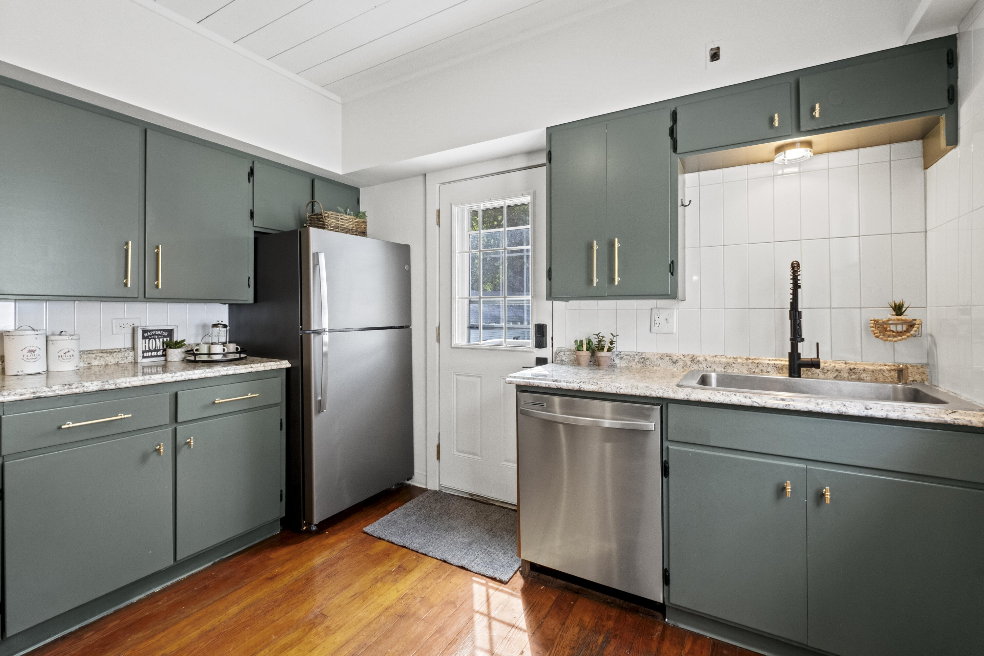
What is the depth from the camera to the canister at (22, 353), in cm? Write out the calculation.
Opposite edges: (25, 325), (25, 374)
Real size across the line of sight ≈ 22.5 cm
Size in the image = 374 − 325 = 49 px
Focal length ≈ 410 px
Depth = focal length × real size / size in the image = 410 × 22.5 / 49 = 188.3 cm
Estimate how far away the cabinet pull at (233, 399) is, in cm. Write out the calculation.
Opposite edges: (213, 401), (259, 394)
Real size across the line of sight ≈ 24.0 cm
Size in the image = √((259 − 213)² + (401 − 394)²) = 47 px
Depth = focal length × real size / size in the image = 410 × 24.0 / 47 = 209.4 cm
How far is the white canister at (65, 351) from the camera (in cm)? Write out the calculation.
Opposite edges: (63, 330), (63, 371)
Real size across the line of sight ≈ 19.3 cm
Size in the image = 371 − 330 = 41 px
Depth = focal length × real size / size in the image = 410 × 19.3 / 41 = 193.0 cm
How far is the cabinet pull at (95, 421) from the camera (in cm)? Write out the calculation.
Opposite edges: (59, 426), (131, 415)
Real size across the line of sight ≈ 28.6 cm
Size in the image = √((131 − 59)² + (426 − 415)²) = 73 px
Depth = focal length × real size / size in the image = 410 × 28.6 / 73 = 160.6 cm
